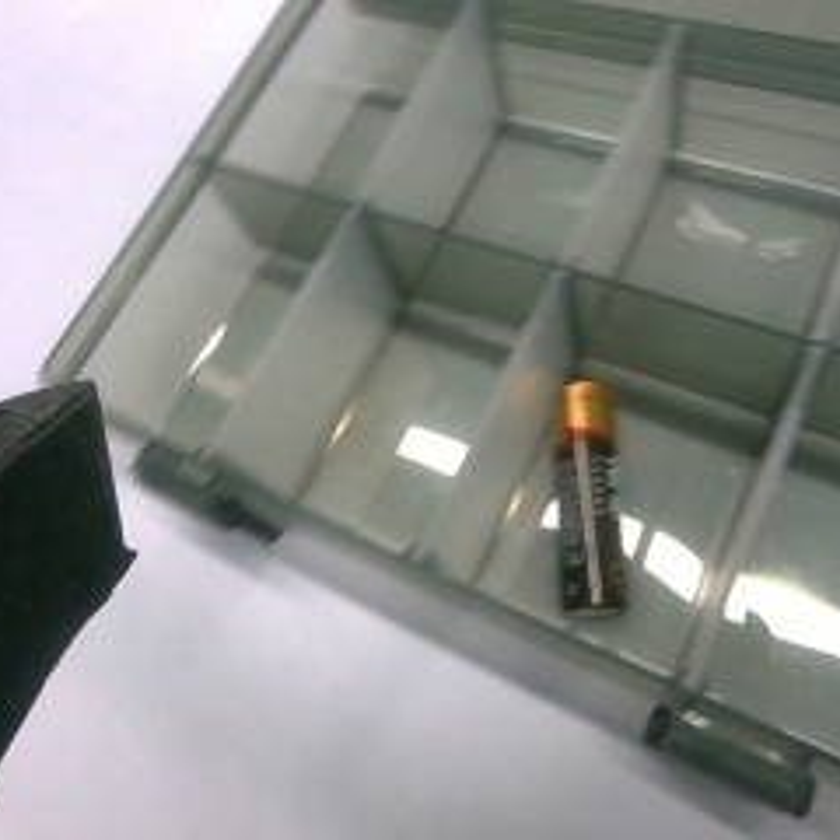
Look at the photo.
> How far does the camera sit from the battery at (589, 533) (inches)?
6.2 inches
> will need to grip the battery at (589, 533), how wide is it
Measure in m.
0.012 metres
